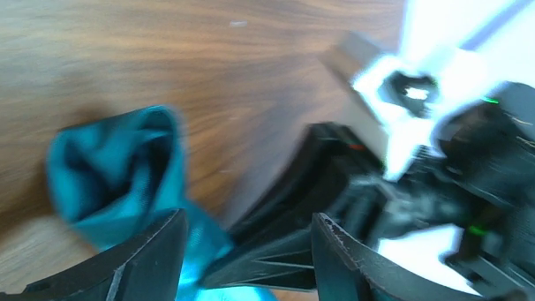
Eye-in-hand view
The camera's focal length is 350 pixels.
<question>For alignment with the cloth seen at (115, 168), what lateral step should the arm take?</question>
<answer>Left 0.053 meters</answer>
<question>So how far away from us is the cloth in this picture?</question>
<answer>Roughly 0.137 meters</answer>
